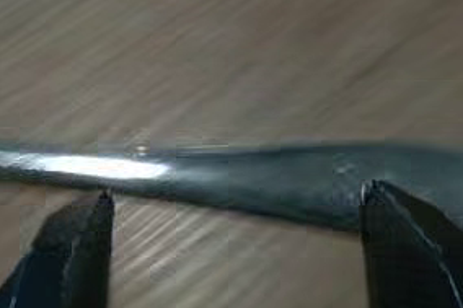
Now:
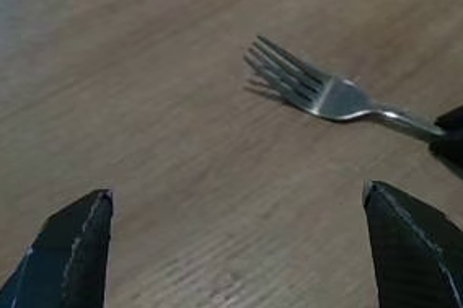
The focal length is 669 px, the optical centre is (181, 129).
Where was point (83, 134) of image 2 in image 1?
out of view
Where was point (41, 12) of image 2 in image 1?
out of view
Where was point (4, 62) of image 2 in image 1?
out of view
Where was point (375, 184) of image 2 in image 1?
on the gripper
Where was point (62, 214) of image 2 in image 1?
on the gripper
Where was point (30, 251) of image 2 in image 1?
on the gripper
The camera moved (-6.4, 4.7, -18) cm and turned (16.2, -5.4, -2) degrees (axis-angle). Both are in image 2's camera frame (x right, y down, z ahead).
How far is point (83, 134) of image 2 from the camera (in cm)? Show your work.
Same point in image 1: out of view, so can't triangulate
Depth ~ 29.1 cm
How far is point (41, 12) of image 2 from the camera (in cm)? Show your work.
Same point in image 1: out of view, so can't triangulate
Depth ~ 34.5 cm
